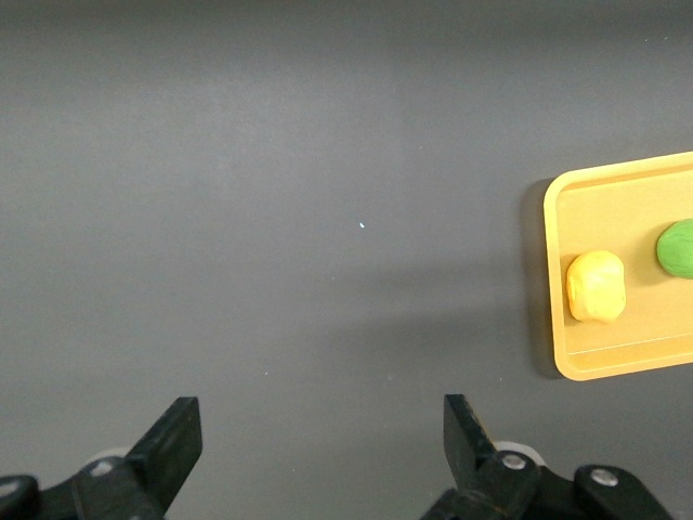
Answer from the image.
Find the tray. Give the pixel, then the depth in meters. (557, 326), 0.521 m
